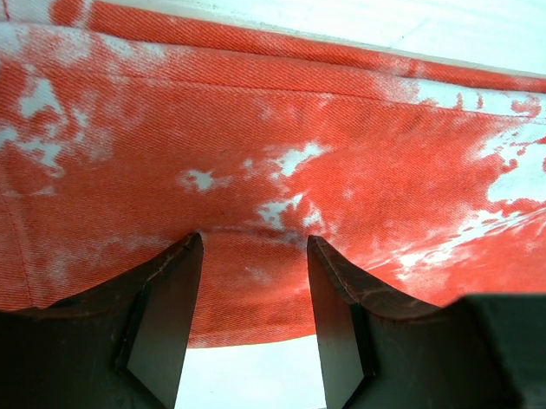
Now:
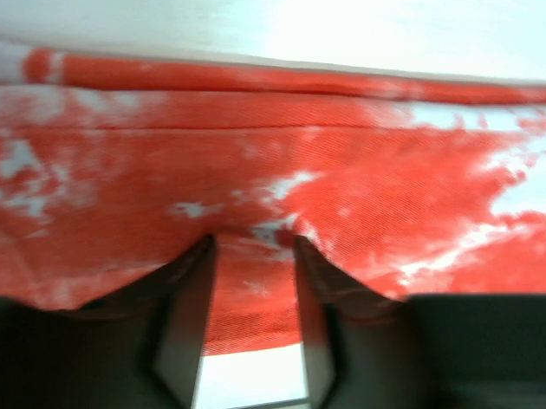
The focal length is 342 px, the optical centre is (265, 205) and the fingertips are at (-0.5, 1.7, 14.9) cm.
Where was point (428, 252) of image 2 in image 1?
[428, 239]
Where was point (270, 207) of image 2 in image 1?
[278, 184]
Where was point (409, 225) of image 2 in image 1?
[411, 209]
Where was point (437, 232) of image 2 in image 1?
[438, 217]
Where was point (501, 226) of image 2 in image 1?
[497, 214]
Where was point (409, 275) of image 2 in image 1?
[407, 269]
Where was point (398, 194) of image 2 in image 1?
[399, 177]
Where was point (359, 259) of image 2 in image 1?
[362, 243]
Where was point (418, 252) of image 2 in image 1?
[419, 238]
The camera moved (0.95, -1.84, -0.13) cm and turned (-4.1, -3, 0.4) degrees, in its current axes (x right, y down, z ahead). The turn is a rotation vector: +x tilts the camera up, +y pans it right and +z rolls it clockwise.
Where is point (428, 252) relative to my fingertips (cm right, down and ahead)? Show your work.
Match in image 1: (428, 239)
Lens distortion: small
With the camera's turn undone = (428, 239) rotated by (4.1, 3, -0.4) degrees = (450, 214)
Disparity in y = 214 − 252 = -38 px
Pixels from centre = 214 − 205 = 9 px
Depth = (focal length × move down − pixels from centre × move ahead) ÷ disparity = (342 × (-1.84) − 9 × (-0.13)) ÷ (-38) = (-629.28 − (-1.17)) ÷ (-38) = -628.11 ÷ (-38) = 16.5 cm
Right of the camera = (x − centre x) × depth ÷ focal length = (428 − 265) × 16.5 ÷ 342 = 7.9 cm
Down from the camera = (y − centre y) × depth ÷ focal length = (252 − 205) × 16.5 ÷ 342 = 2.3 cm
From the fingertips = (right, down, depth) − fingertips = (7.9, 2.3, 16.5) − (-0.5, 1.7, 14.9) = (8.4, 0.6, 1.6) cm
Between the fingers? no
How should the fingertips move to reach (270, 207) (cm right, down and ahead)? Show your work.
Match in image 1: (278, 184)
Lens distortion: small
With the camera's turn undone = (278, 184) rotated by (4.1, 3, -0.4) degrees = (296, 159)
Disparity in y = 159 − 207 = -48 px
Pixels from centre = 159 − 205 = -46 px
Depth = (focal length × move down − pixels from centre × move ahead) ÷ disparity = (342 × (-1.84) − (-46) × (-0.13)) ÷ (-48) = (-629.28 − 5.98) ÷ (-48) = -635.26 ÷ (-48) = 13.2 cm
Right of the camera = (x − centre x) × depth ÷ focal length = (270 − 265) × 13.2 ÷ 342 = 0.2 cm
Down from the camera = (y − centre y) × depth ÷ focal length = (207 − 205) × 13.2 ÷ 342 = 0.1 cm
From the fingertips = (right, down, depth) − fingertips = (0.2, 0.1, 13.2) − (-0.5, 1.7, 14.9) = (0.7, -1.6, -1.7) cm
Between the fingers? no
